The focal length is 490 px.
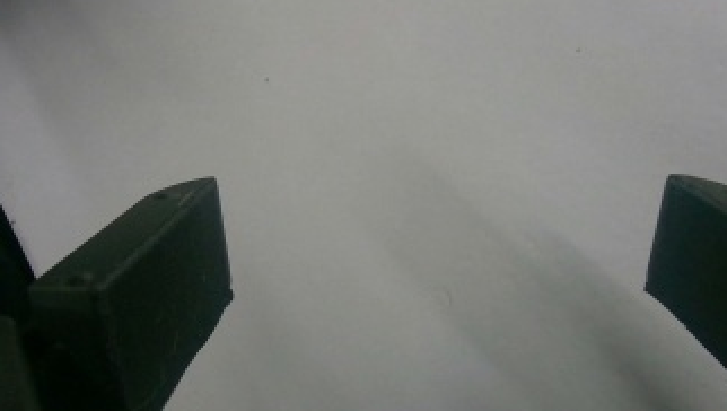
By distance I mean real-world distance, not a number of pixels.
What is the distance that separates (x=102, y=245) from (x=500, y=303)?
0.095 m

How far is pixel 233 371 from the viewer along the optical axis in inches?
5.87

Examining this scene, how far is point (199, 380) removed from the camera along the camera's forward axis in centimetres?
15.1

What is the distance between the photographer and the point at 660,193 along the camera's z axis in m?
0.126

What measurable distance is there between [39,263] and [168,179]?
0.058m

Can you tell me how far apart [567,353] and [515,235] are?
34mm

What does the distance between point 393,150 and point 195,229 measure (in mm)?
85

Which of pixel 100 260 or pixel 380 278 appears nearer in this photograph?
pixel 100 260

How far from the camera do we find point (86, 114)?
8.60 inches

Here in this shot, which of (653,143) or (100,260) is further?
(653,143)

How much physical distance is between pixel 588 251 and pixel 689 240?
0.052 meters

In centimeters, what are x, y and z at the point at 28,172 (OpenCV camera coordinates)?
(-13.9, -1.4, 21.6)

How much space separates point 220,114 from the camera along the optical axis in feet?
0.631

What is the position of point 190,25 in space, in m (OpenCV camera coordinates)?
(-0.074, -0.078, 0.219)

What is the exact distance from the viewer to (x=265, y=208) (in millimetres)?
168

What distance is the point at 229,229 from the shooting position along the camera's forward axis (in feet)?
0.557

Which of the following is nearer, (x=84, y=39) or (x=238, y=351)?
(x=238, y=351)

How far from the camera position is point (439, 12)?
17.6 cm

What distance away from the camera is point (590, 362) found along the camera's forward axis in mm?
116

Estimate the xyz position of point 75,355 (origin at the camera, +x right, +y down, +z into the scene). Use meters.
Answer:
(-0.037, 0.019, 0.066)

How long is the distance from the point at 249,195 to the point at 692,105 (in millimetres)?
140

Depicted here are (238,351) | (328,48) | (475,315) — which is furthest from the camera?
(328,48)

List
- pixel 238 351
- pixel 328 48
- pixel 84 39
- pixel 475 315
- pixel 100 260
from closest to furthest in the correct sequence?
pixel 100 260 → pixel 475 315 → pixel 238 351 → pixel 328 48 → pixel 84 39
